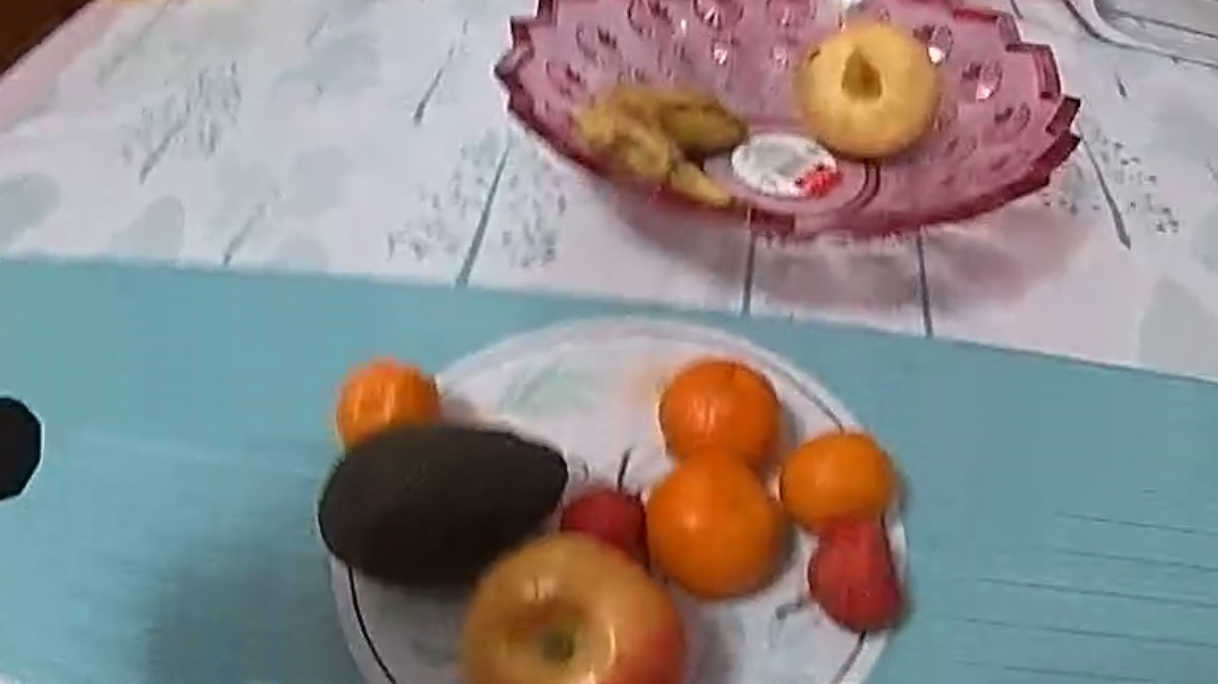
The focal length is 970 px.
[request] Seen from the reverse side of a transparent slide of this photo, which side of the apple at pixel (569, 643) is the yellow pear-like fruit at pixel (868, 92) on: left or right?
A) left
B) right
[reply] A
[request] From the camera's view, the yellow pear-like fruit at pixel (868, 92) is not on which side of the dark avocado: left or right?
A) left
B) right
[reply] A
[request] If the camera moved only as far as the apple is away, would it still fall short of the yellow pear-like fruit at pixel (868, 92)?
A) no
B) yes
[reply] B
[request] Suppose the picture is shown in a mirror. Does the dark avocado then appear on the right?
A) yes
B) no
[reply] A
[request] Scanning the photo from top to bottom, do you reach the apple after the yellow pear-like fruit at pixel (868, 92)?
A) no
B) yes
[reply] B
